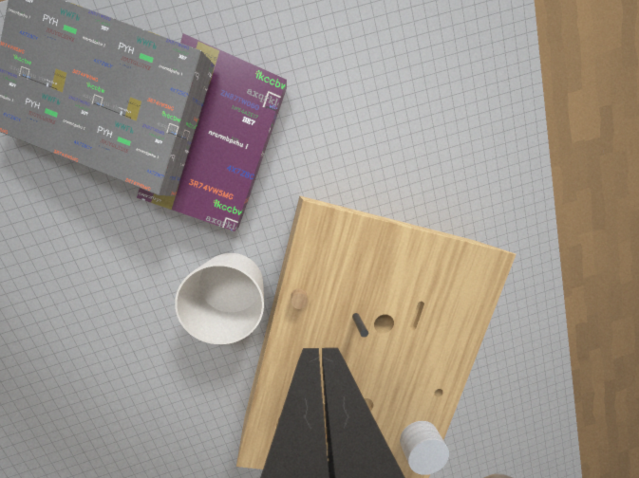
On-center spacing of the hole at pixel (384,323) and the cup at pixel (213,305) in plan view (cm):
12.1
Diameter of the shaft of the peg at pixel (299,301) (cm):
1.1
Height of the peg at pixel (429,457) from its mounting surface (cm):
1.7
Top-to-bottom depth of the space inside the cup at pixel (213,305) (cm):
4.0
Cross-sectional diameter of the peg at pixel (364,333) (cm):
0.6
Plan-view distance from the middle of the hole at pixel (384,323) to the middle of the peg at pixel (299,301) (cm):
6.8
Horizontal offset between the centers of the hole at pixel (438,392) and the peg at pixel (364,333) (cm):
10.0
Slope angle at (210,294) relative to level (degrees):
0
